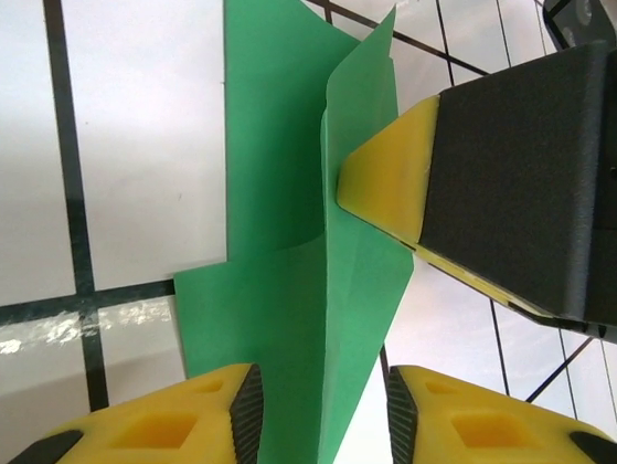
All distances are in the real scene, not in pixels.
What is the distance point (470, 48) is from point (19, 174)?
0.853 ft

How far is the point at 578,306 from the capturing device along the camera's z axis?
8.1cm

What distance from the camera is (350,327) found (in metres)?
0.152

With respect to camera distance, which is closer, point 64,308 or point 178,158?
point 64,308

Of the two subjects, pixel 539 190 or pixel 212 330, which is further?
pixel 212 330

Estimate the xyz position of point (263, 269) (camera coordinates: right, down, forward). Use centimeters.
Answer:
(-1.3, 1.1, 13.1)

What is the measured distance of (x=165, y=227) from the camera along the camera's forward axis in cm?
11.2

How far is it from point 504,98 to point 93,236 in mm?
97

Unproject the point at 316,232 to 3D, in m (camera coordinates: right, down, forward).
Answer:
(0.003, 0.000, 0.149)

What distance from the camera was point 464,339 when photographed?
0.682 feet

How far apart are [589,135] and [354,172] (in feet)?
0.194

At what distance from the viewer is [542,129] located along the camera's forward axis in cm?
9.0

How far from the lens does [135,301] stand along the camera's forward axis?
10.5cm

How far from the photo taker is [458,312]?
20.9 centimetres

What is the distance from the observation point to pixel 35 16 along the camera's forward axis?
0.098 meters

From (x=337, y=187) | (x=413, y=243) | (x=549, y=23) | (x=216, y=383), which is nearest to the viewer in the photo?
(x=216, y=383)

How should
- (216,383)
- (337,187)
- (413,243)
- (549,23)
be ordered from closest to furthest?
(216,383)
(413,243)
(337,187)
(549,23)

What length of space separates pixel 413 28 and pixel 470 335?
0.515ft

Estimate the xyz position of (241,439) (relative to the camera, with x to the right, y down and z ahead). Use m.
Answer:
(-0.012, 0.037, 0.078)

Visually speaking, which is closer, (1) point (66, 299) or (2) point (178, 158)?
(1) point (66, 299)

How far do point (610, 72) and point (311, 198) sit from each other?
90 millimetres

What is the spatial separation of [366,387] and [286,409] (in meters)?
0.040

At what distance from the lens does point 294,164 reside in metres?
0.147
